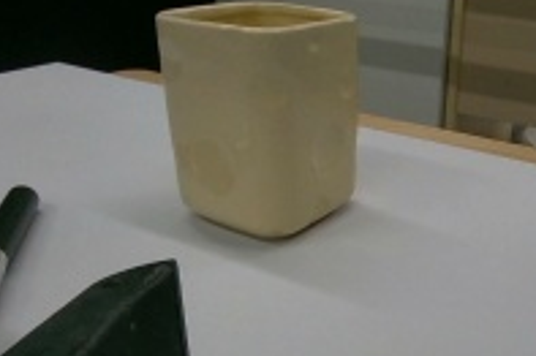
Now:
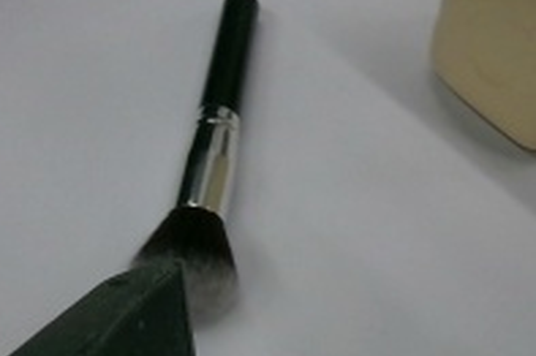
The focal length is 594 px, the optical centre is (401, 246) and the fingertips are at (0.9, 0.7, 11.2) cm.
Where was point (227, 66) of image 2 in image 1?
[2, 224]
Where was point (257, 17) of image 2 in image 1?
[37, 203]
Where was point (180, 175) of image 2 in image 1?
out of view
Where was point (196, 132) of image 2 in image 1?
out of view
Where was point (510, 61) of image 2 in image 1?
[225, 167]
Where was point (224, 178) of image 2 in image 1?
out of view
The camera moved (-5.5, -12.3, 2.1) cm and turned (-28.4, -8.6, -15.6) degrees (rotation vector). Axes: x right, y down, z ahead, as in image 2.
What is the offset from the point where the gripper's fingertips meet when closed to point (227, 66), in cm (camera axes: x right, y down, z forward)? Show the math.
Same point in image 1: (2, 224)
Lens distortion: small
Corrected for the turn = (2, 224) rotated by (28.4, 8.6, 15.6) degrees = (122, -199)
Parallax in y = -199 - 66 = -265 px
Pixels from centre = -199 - 246 = -445 px
Depth = (focal length * move down - pixels from centre * move ahead) / parallax = (594 * (-12.3) - (-445) * 2.1) / (-265) = (-7306.2 - (-934.5)) / (-265) = -6371.7 / (-265) = 24.0 cm
Right of the camera = (x - centre x) * depth / focal length = (227 - 401) * 24.0 / 594 = -7.0 cm
Down from the camera = (y - centre y) * depth / focal length = (66 - 246) * 24.0 / 594 = -7.3 cm
Offset = (right, down, depth) - fingertips = (-7.0, -7.3, 24.0) - (0.9, 0.7, 11.2) = (-7.9, -8.0, 12.8) cm
Would the fingertips close on that exact spot? no
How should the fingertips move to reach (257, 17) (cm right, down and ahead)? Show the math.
Same point in image 1: (37, 203)
Lens distortion: small
Corrected for the turn = (37, 203) rotated by (28.4, 8.6, 15.6) degrees = (158, -218)
Parallax in y = -218 - 17 = -235 px
Pixels from centre = -218 - 246 = -464 px
Depth = (focal length * move down - pixels from centre * move ahead) / parallax = (594 * (-12.3) - (-464) * 2.1) / (-235) = (-7306.2 - (-974.4)) / (-235) = -6331.8 / (-235) = 26.9 cm
Right of the camera = (x - centre x) * depth / focal length = (257 - 401) * 26.9 / 594 = -6.5 cm
Down from the camera = (y - centre y) * depth / focal length = (17 - 246) * 26.9 / 594 = -10.4 cm
Offset = (right, down, depth) - fingertips = (-6.5, -10.4, 26.9) - (0.9, 0.7, 11.2) = (-7.4, -11.1, 15.7) cm
Would the fingertips close on that exact spot? no
